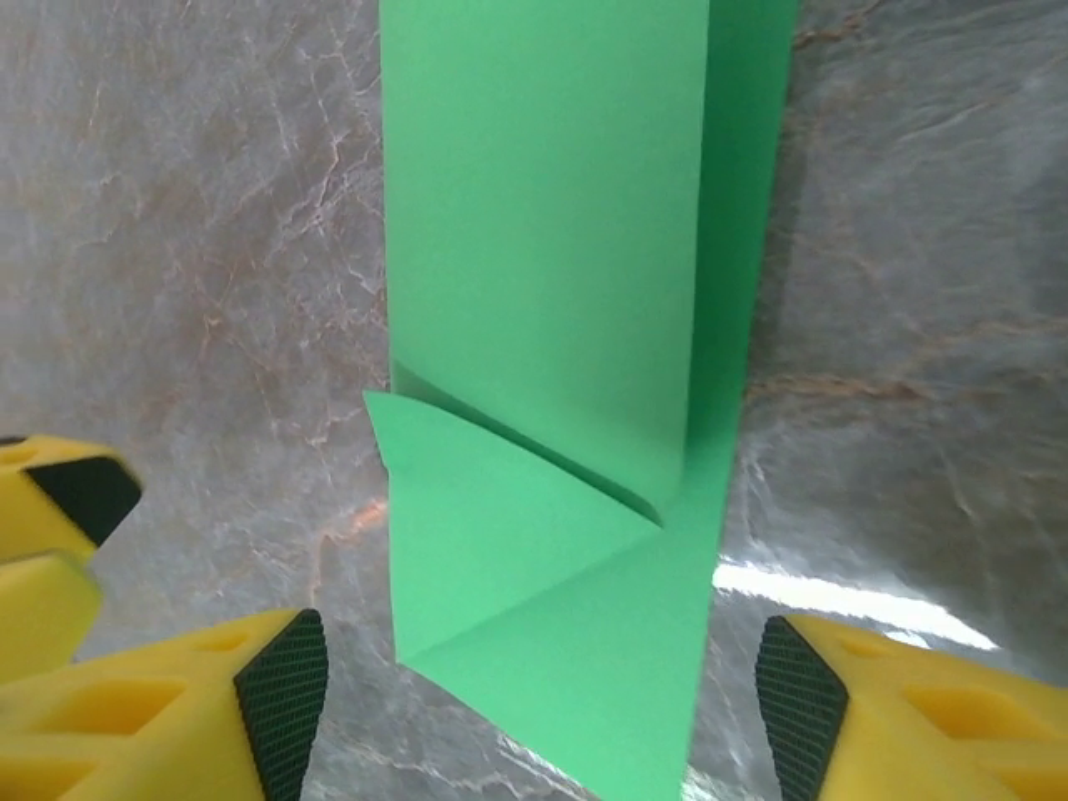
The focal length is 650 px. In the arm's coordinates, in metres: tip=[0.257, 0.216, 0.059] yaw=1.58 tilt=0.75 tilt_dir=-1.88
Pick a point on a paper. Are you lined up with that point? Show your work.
Paper: at (553, 217)
Where the gripper would land if lowered straight down: (697, 535)
Error right in the picture ≈ -0.034 m
Error up in the picture ≈ 0.059 m
Picture right, in the arm's axes = (cos(yaw), sin(yaw)) = (cos(1.58), sin(1.58)) = (-0.009, 1.000)
Picture up, in the arm's axes = (-sin(yaw), cos(yaw)) = (-1.000, -0.009)
Move = error right × picture right + error up × picture up = -0.034 × (-0.009, 1.000) + 0.059 × (-1.000, -0.009) = (-0.059, -0.035) m
Goal = tip + move = (0.257, 0.216) + (-0.059, -0.035) = (0.198, 0.181) m
Length of the move = √((-0.059)² + (-0.035)²) = 0.069 m
Lined up (within 0.02 m)? 0.069 ≥ 0.02, so no
